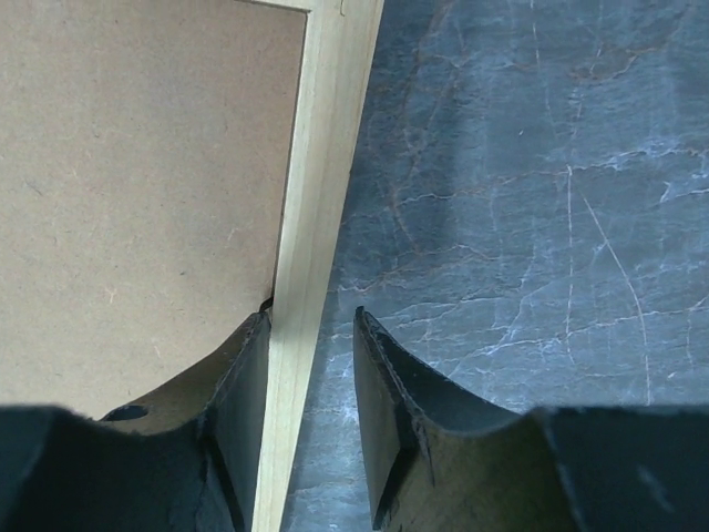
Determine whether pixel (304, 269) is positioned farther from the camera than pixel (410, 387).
Yep.
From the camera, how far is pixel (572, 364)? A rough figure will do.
17 centimeters.
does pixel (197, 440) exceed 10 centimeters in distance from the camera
Nope.
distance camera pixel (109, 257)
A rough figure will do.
14 centimeters.
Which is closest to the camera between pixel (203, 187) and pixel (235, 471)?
Pixel (235, 471).
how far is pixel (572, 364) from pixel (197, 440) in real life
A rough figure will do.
15 centimeters.
